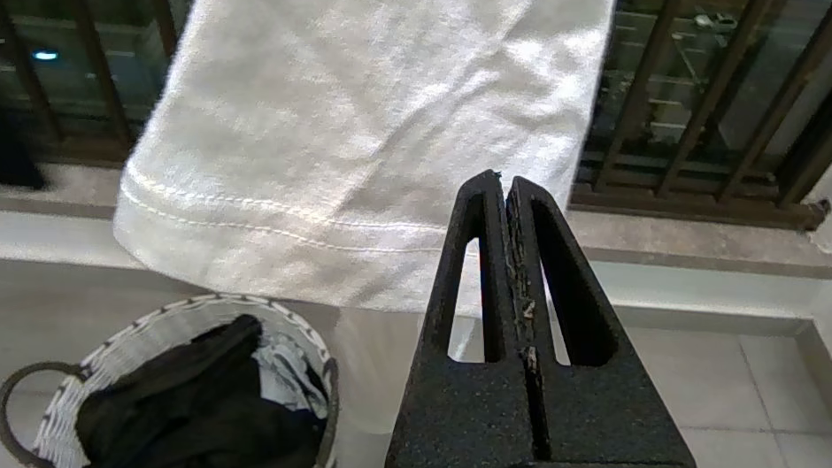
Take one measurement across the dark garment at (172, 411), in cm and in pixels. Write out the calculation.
Real size ≈ 29.5 cm
Edge pixels: (80, 410), (311, 413)
Size in the image = sqrt((311 - 80)^2 + (413 - 410)^2) = 231 px
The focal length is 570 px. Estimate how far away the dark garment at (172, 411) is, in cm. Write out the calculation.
Distance = focal length * real size / size in the image = 570 * 29.5 / 231 = 72.8 cm
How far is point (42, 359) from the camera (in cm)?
107.9
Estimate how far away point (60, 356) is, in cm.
108.6
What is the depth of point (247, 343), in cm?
84.7
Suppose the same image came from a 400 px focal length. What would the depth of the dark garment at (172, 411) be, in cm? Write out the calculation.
Distance = focal length * real size / size in the image = 400 * 29.5 / 231 = 51.1 cm
